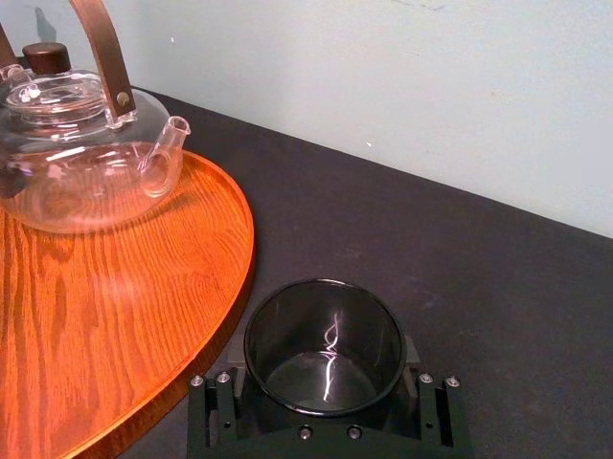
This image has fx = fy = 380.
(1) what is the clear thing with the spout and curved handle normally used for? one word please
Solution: brewing
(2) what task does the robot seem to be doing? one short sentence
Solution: it seems to be moving a dark cup, maybe to set it on the round wooden surface.
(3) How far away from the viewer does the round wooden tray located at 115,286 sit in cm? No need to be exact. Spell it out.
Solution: twenty-five centimetres
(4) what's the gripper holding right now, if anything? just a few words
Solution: a dark, shiny round cup
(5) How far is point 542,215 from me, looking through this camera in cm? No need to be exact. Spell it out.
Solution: thirty-four centimetres
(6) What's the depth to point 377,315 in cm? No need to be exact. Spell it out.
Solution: eighteen centimetres
